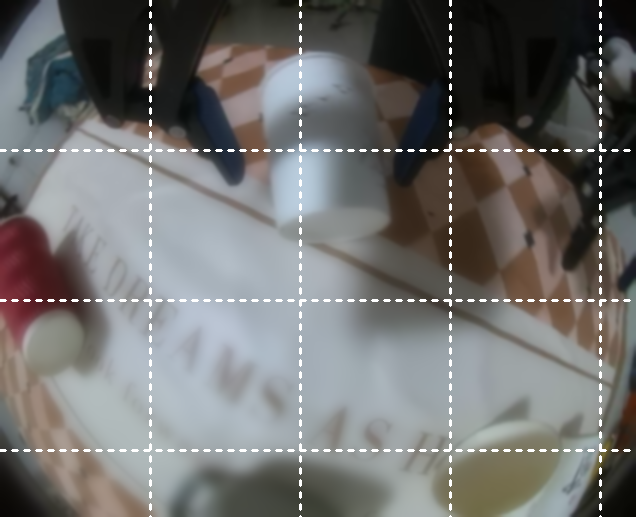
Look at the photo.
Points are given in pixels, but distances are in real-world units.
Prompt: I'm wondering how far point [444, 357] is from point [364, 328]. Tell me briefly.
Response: Point [364, 328] and point [444, 357] are 6.2 cm apart.

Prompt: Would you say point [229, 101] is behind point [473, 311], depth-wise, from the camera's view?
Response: Yes.

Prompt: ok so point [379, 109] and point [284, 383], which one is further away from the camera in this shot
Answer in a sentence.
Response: Between point [284, 383] and point [379, 109], the one that lies farther from the camera is point [379, 109].

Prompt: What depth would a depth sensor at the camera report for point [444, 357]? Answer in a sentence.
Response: From the viewpoint of this photo, point [444, 357] is 13.8 cm away.

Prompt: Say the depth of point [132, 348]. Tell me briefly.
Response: Measured from the camera, point [132, 348] is 13.4 cm away.

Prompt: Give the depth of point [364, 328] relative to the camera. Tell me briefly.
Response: Point [364, 328] sits 14.6 cm from the camera.

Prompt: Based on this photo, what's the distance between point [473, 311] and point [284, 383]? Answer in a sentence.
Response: Measured point to point, point [473, 311] and point [284, 383] are 14.0 cm apart.

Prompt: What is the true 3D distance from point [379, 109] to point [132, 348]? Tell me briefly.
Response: The straight-line distance between point [379, 109] and point [132, 348] is 31.1 cm.

